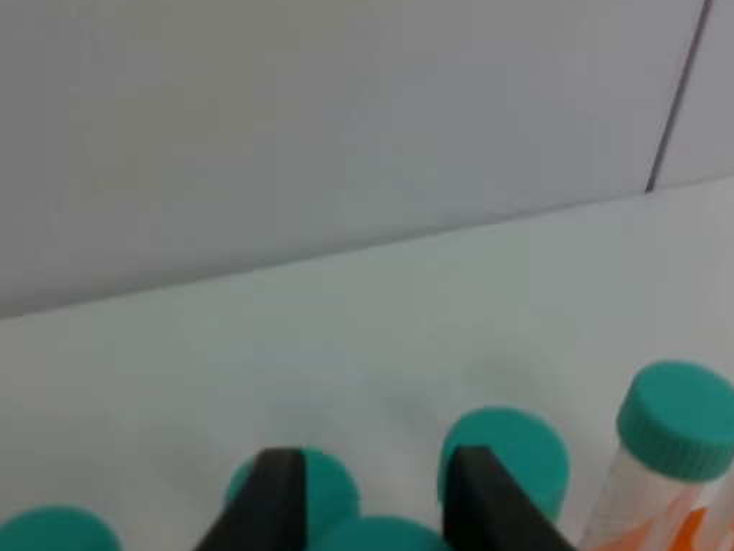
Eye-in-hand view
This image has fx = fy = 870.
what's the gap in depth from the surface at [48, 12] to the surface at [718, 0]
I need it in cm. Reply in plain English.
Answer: Looks like 14.1 cm.
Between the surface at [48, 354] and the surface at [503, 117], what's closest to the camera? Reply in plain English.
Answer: The surface at [48, 354], I think.
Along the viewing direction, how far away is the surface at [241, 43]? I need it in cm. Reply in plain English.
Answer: The surface at [241, 43] sits about 33.4 cm away.
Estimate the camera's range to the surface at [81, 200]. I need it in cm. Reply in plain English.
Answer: 34.3 cm, roughly.
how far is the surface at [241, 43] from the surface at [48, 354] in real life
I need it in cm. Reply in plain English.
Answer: Roughly 13.8 cm in a straight line.
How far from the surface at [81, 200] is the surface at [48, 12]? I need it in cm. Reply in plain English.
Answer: Close to 7.5 cm.
